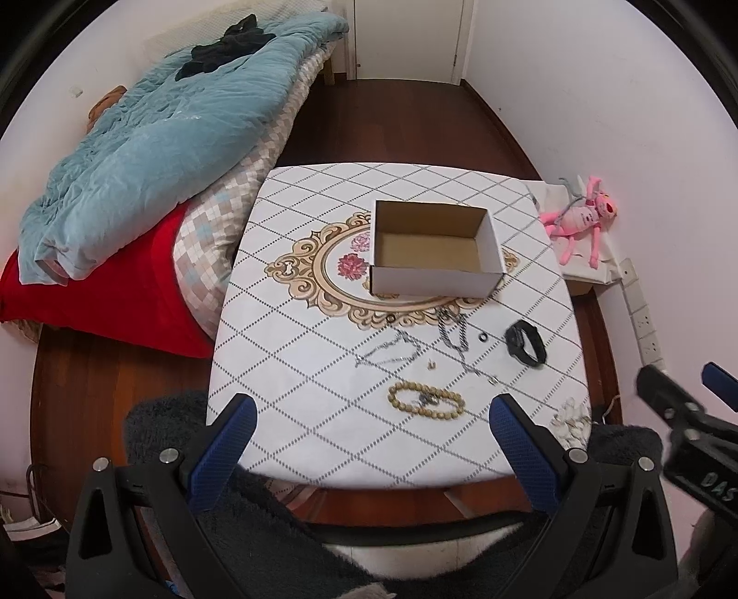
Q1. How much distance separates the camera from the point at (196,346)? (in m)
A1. 0.534 m.

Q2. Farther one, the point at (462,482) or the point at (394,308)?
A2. The point at (394,308).

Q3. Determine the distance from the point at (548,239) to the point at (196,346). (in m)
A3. 0.758 m.

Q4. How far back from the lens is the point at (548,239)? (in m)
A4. 0.456 m.

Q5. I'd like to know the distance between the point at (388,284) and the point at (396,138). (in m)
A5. 1.292 m.

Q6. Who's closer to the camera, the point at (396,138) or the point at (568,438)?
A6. The point at (568,438).

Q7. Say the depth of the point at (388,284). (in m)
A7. 0.380 m.

